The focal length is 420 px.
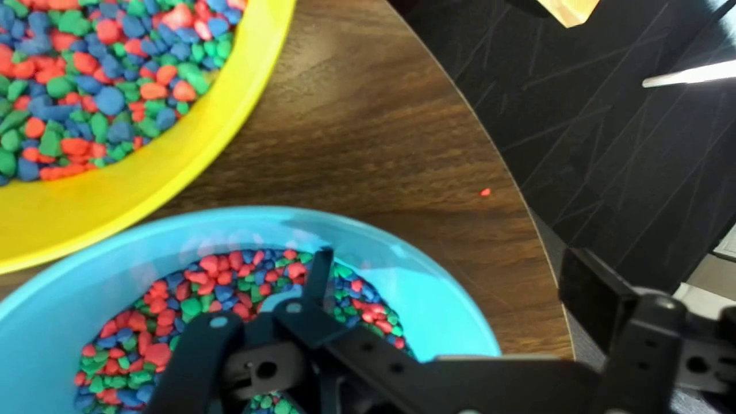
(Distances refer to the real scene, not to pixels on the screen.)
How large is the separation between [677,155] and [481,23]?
93.5 centimetres

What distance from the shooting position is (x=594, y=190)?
1.543 meters

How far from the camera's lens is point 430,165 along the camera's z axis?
0.192 m

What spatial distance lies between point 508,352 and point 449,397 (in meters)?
0.165

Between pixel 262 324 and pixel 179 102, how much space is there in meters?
0.072

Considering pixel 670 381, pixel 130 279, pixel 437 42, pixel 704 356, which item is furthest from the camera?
pixel 437 42

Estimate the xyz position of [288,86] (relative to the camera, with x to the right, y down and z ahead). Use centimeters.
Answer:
(-3.4, -5.0, 17.1)

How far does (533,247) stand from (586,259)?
0.068m

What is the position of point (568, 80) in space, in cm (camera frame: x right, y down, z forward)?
(66.7, -43.7, 142.9)

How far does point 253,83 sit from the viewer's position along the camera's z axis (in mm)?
108

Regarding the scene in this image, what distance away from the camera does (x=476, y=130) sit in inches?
7.65

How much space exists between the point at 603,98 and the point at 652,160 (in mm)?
329

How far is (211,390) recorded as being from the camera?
0.085 meters

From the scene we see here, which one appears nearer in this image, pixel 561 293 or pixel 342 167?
pixel 561 293

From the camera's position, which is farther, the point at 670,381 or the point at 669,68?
the point at 669,68

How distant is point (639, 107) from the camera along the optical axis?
151.5 cm

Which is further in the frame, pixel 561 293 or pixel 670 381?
pixel 561 293

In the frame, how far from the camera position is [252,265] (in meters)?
0.170

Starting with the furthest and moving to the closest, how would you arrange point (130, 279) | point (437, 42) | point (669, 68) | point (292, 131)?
point (669, 68) → point (437, 42) → point (292, 131) → point (130, 279)

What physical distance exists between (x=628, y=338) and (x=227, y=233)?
0.123 meters

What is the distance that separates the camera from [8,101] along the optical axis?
12.9 centimetres

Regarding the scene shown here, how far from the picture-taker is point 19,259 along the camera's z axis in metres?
0.100

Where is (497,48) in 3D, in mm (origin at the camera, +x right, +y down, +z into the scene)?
(402, -516, 1349)
